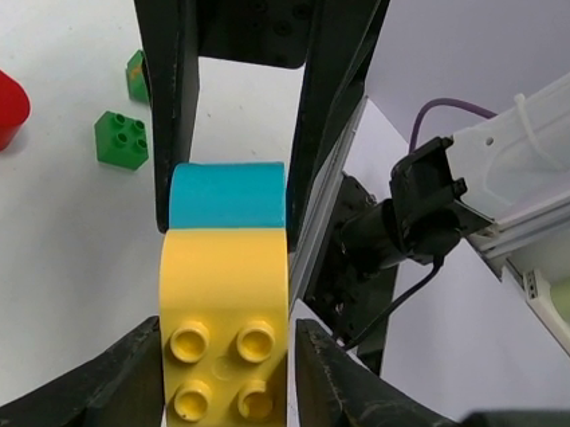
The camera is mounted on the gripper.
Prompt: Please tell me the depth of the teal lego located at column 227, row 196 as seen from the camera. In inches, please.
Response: 5.7 inches

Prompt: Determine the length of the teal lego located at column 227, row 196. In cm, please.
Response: 3.2 centimetres

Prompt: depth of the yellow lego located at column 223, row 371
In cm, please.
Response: 13.5 centimetres

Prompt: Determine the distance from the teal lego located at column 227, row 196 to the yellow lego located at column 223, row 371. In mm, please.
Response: 47 millimetres

